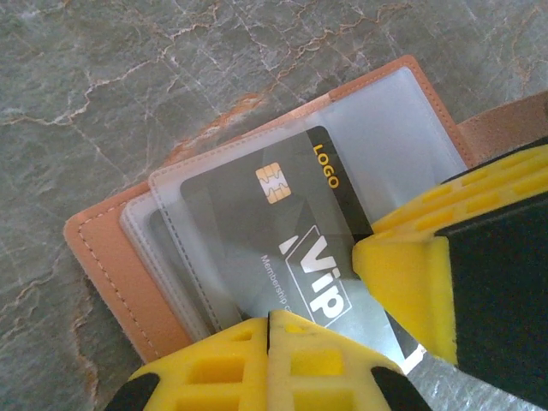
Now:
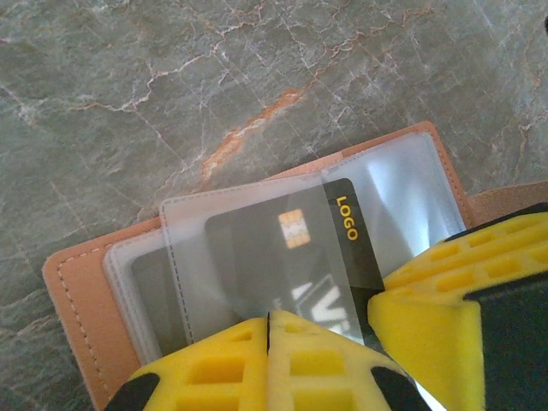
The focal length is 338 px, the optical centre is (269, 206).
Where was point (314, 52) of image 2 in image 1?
[277, 53]
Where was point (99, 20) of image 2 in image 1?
[30, 26]
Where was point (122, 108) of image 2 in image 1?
[56, 121]
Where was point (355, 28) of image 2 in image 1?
[323, 26]
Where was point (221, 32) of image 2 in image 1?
[170, 36]
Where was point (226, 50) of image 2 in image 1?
[176, 55]
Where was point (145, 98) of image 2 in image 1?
[83, 110]
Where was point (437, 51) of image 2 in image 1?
[415, 48]
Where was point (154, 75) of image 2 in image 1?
[93, 85]
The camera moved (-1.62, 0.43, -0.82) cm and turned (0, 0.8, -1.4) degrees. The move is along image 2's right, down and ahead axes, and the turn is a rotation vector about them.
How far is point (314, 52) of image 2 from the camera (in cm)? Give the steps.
Same point in image 1: (277, 53)
Lens distortion: small
Corrected for the turn = (277, 53) rotated by (0, -0.8, 1.4) degrees = (276, 53)
Shift in x = 276 − 314 = -38 px
Pixels from centre = 276 − 269 = 7 px
Depth = (focal length × move right − pixels from centre × move ahead) / shift = (338 × (-1.62) − 7 × (-0.82)) / (-38) = (-547.56 − (-5.74)) / (-38) = -541.82 / (-38) = 14.3 cm
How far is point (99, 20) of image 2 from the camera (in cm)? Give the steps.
Same point in image 1: (30, 26)
Lens distortion: small
Corrected for the turn = (30, 26) rotated by (0, -0.8, 1.4) degrees = (27, 18)
Shift in x = 27 − 99 = -72 px
Pixels from centre = 27 − 269 = -242 px
Depth = (focal length × move right − pixels from centre × move ahead) / shift = (338 × (-1.62) − (-242) × (-0.82)) / (-72) = (-547.56 − 198.44) / (-72) = -746 / (-72) = 10.4 cm
